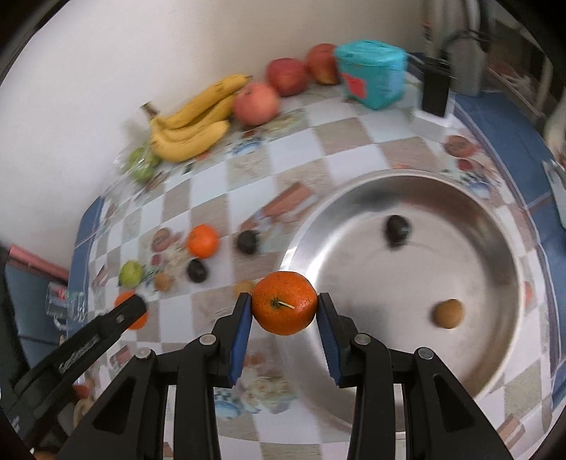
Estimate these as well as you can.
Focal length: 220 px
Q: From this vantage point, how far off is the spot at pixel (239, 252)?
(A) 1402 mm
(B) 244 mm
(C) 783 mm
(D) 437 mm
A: B
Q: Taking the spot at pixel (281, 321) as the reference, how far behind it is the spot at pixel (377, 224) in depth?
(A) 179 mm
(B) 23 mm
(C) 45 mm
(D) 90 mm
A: D
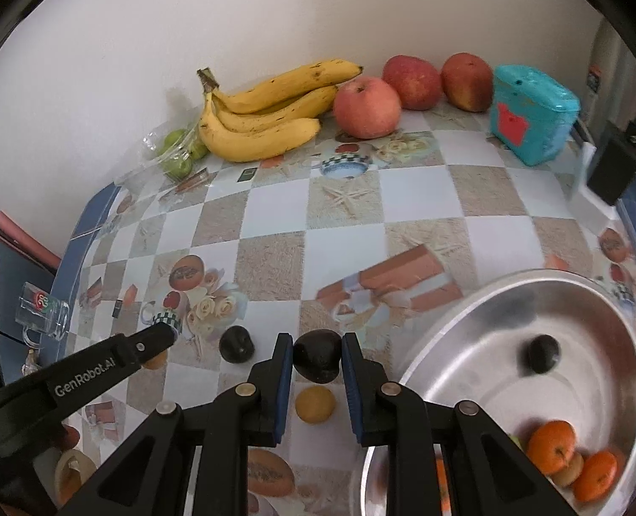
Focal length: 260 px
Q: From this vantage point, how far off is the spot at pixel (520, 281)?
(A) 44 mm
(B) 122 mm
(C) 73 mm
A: B
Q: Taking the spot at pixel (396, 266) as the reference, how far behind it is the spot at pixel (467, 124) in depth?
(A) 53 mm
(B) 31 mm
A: A
